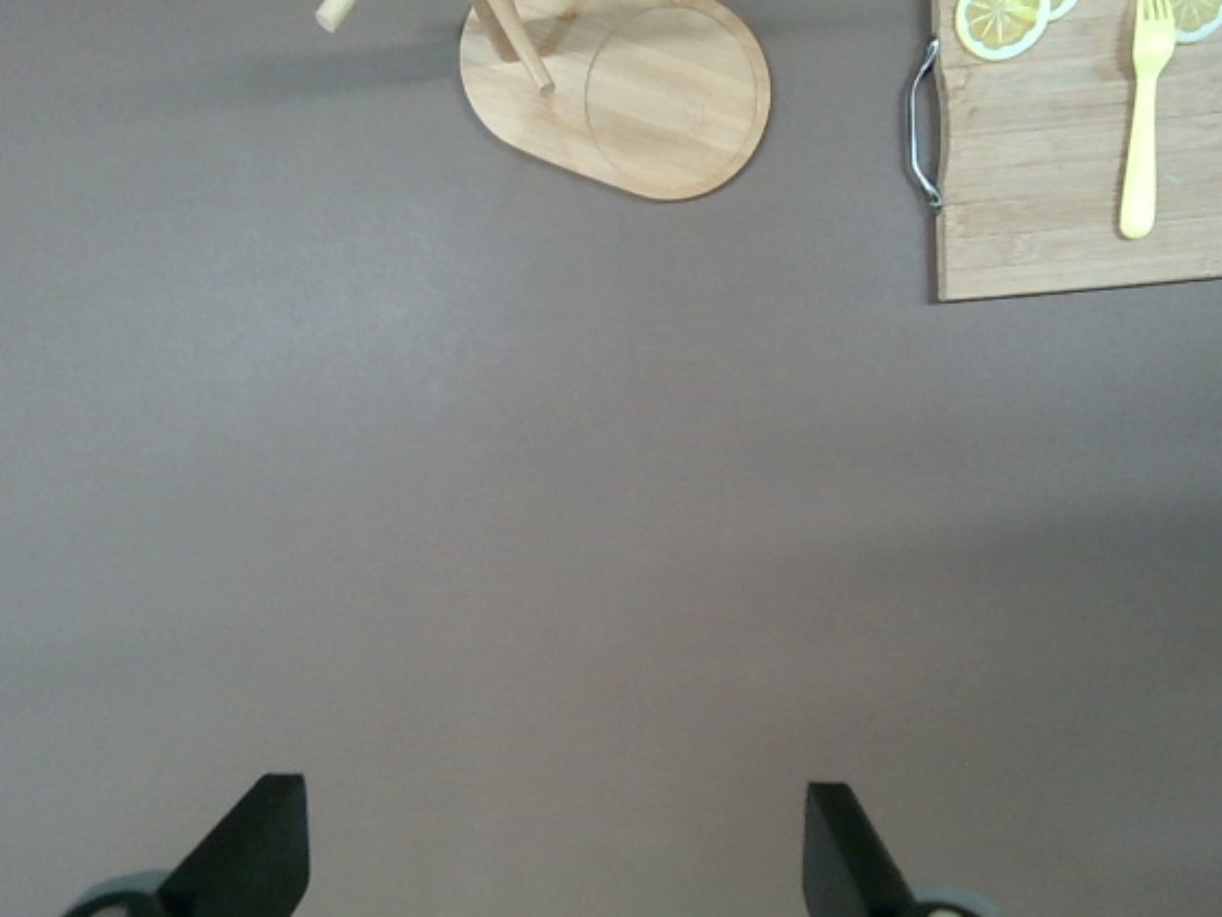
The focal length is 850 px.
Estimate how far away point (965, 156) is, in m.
0.580
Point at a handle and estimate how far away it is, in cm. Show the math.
Location: (1140, 173)
Endpoints: (1137, 86), (1137, 239)
Size in pixels = 239 - 86 = 153 px
Physical size ~ 10.0 cm
Depth = focal length * physical size / size in pixels = 850 * 10.0 / 153 = 55.6 cm
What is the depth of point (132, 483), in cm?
65.1
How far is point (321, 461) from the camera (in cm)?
64.5
